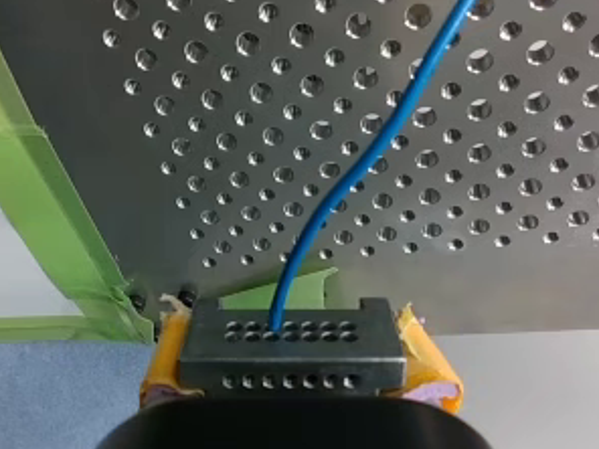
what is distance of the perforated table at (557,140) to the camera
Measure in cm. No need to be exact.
Looks like 24 cm.

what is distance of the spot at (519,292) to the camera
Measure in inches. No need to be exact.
Somewhere near 12 in.

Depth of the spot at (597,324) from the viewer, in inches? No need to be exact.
That's 12 in.

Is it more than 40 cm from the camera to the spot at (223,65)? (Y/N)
N

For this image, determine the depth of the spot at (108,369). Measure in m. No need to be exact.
0.40 m or so.

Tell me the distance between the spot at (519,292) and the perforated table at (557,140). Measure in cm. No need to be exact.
My estimate is 9 cm.

